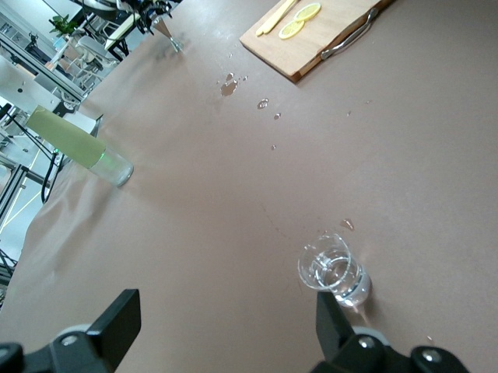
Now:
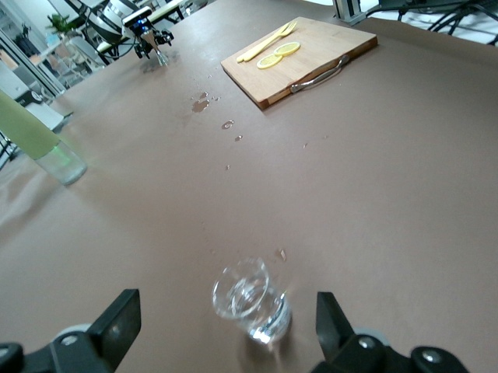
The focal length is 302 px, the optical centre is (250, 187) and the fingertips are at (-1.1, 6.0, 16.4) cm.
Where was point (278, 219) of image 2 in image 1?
[338, 191]
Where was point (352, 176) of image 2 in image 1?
[405, 138]
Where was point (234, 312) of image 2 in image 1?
[321, 283]
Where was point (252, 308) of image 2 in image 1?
[341, 278]
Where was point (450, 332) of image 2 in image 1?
out of view
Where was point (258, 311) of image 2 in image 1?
[344, 279]
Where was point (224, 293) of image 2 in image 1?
[307, 267]
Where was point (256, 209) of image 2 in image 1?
[312, 184]
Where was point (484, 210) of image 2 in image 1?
out of view
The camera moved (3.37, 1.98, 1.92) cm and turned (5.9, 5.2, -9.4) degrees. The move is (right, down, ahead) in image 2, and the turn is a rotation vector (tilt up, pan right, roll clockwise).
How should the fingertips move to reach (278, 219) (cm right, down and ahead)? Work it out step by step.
In image 1: (338, 191)
Lens distortion: small
With the camera's turn undone = (338, 191) rotated by (-5.9, -5.2, 9.4) degrees = (305, 234)
Shift in x = 305 - 278 = 27 px
Pixels from centre = 305 - 250 = 55 px
Depth = (focal length · move right - pixels from centre · move ahead) / shift = (302 · 3.37 - 55 · 1.92) / 27 = (1017.74 - 105.6) / 27 = 912.14 / 27 = 33.8 cm
Right of the camera = (x - centre x) · depth / focal length = (278 - 250) · 33.8 / 302 = 3.1 cm
Down from the camera = (y - centre y) · depth / focal length = (219 - 187) · 33.8 / 302 = 3.6 cm
Offset = (right, down, depth) - fingertips = (3.1, 3.6, 33.8) - (-1.1, 6.0, 16.4) = (4.2, -2.4, 17.4) cm
Between the fingers? no
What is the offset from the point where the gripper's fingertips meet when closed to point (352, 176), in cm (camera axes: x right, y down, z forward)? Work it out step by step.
In image 1: (405, 138)
Lens distortion: small, but there's too little parallax to triangulate reliably
Depth ≈ 34.1 cm
Right of the camera = (x - centre x) · depth / focal length = (352 - 250) · 34.1 / 302 = 11.5 cm
Down from the camera = (y - centre y) · depth / focal length = (176 - 187) · 34.1 / 302 = -1.2 cm
Offset = (right, down, depth) - fingertips = (11.5, -1.2, 34.1) - (-1.1, 6.0, 16.4) = (12.6, -7.2, 17.7) cm
Between the fingers? no
